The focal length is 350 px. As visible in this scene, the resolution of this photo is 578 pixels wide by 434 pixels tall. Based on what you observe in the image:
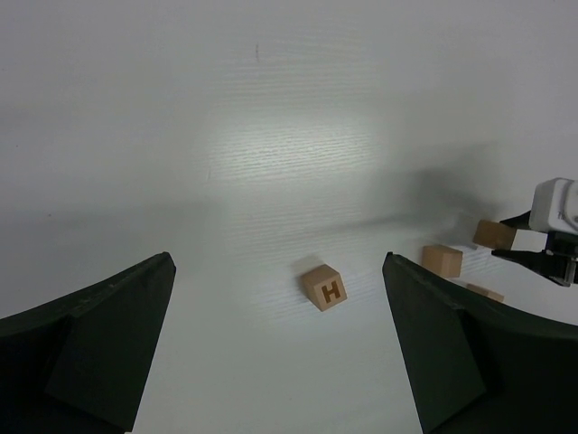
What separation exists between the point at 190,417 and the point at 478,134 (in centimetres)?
43.0

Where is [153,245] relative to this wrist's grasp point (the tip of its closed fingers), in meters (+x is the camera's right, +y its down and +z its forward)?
(-0.111, 0.005, 0.149)

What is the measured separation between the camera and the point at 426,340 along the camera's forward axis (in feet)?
0.333

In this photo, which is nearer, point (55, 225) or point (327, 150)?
point (55, 225)

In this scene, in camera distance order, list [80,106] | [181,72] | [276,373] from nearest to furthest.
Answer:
[80,106] → [181,72] → [276,373]

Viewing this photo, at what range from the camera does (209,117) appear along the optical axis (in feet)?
0.977

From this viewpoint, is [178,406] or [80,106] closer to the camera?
[80,106]

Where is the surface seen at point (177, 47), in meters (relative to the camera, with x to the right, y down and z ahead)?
(-0.092, -0.135, 0.280)

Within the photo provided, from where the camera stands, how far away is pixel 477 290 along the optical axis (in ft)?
1.436

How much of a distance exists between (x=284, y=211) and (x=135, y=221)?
5.15 inches

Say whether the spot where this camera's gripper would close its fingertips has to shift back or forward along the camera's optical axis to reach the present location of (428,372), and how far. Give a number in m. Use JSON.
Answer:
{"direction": "back", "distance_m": 0.049}

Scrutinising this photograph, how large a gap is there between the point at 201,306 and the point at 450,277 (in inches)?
10.44

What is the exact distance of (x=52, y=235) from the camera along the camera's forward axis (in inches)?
10.66

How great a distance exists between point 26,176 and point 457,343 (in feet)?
0.984

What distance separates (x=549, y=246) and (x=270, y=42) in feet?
0.991

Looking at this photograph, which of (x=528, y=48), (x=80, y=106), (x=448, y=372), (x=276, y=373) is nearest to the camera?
(x=448, y=372)

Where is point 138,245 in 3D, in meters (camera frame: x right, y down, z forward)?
(-0.128, 0.023, 0.294)

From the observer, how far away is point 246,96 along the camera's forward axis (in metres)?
0.305

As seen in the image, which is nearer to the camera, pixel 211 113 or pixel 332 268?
pixel 211 113

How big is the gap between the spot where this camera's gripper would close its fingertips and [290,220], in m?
0.191

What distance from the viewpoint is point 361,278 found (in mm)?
380

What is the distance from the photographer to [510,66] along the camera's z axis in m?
0.406

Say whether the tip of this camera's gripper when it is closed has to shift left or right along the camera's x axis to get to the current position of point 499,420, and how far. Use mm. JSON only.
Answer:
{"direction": "right", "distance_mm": 49}

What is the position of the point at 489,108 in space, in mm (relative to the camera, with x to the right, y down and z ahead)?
(228, -125, 405)

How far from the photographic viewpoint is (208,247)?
1.035 ft

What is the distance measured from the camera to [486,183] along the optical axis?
1.385 ft

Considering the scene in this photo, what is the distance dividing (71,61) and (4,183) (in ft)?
0.331
